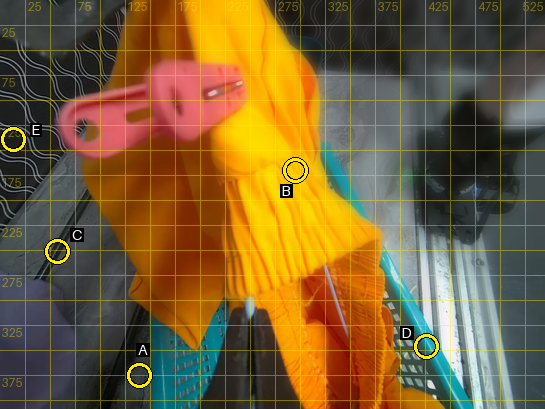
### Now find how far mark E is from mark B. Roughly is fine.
585 mm

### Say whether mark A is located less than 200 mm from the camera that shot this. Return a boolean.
False

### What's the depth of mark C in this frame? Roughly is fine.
368 mm

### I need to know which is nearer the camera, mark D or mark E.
Mark D

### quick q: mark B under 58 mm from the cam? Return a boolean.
False

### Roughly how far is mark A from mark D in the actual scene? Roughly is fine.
335 mm

